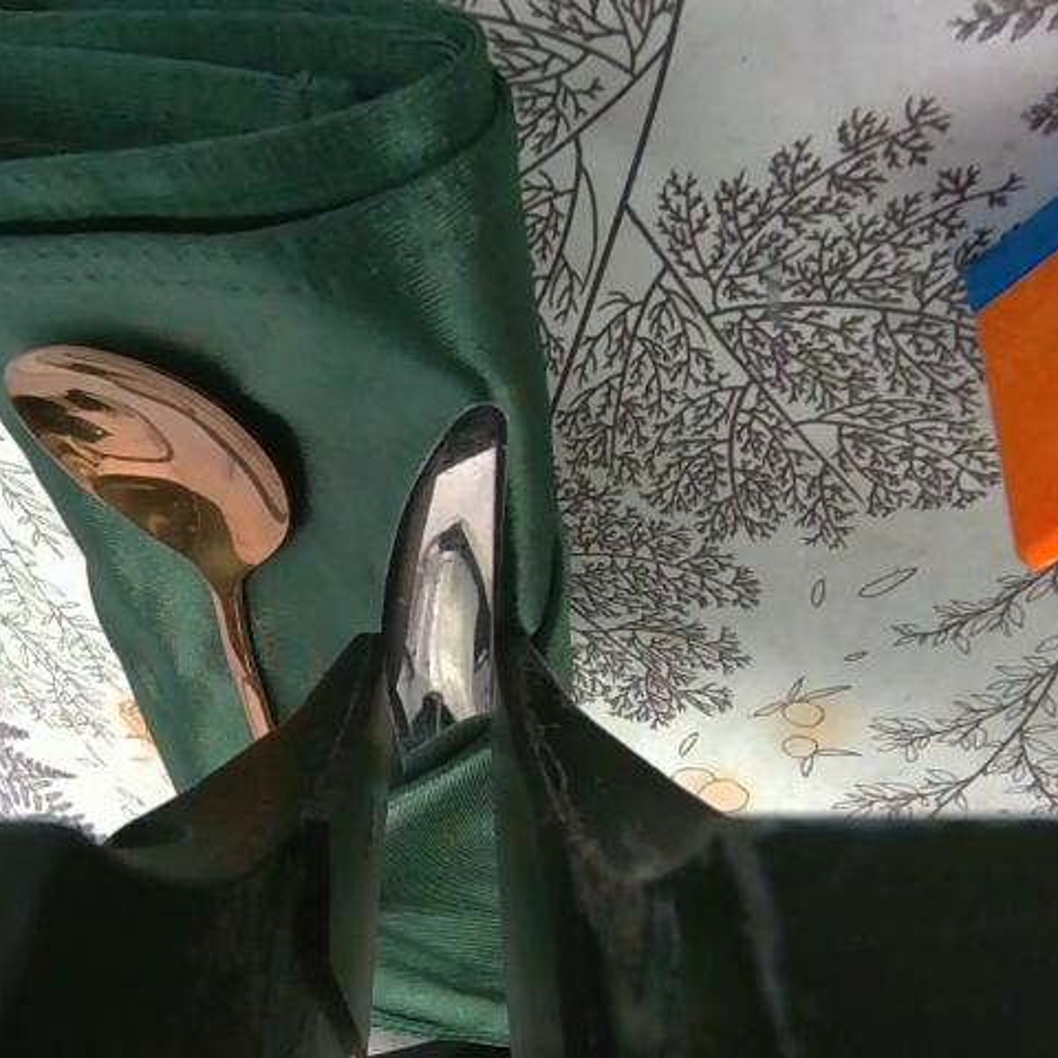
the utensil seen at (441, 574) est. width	0.6 inches.
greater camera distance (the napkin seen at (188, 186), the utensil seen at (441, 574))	The utensil.
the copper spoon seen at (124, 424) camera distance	5.0 inches.
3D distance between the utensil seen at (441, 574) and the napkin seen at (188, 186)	2.4 inches.
